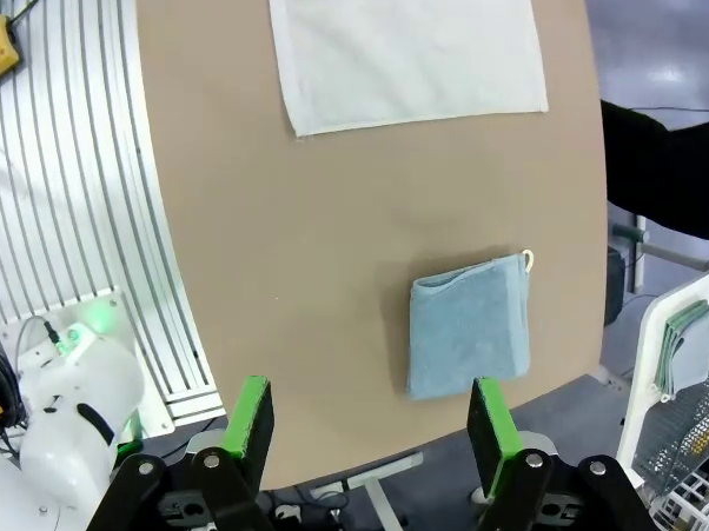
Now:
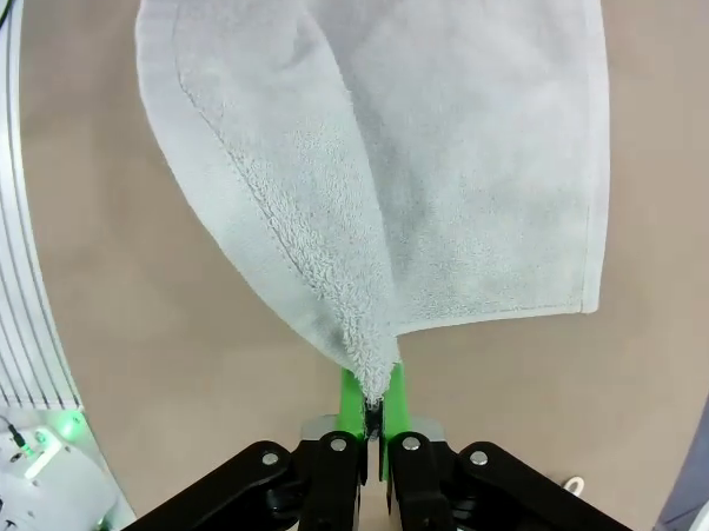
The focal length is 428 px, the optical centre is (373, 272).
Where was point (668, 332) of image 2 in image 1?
[557, 139]
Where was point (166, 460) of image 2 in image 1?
[234, 256]
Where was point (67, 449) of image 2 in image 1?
[101, 339]
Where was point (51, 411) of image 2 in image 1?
[81, 304]
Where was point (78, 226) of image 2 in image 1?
[183, 76]
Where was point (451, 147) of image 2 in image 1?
[409, 26]
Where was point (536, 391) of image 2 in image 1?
[480, 171]
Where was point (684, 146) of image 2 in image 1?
[541, 27]
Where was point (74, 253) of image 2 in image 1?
[178, 94]
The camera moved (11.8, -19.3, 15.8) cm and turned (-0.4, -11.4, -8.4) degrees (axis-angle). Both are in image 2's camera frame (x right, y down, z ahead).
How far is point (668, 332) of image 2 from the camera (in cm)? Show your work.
Match in image 1: (557, 139)
Lens distortion: too large to triangulate
Depth by eye ≈ 30.9 cm
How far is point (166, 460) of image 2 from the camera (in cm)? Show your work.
Match in image 1: (234, 256)
Lens distortion: too large to triangulate
Depth by eye ≈ 30.3 cm
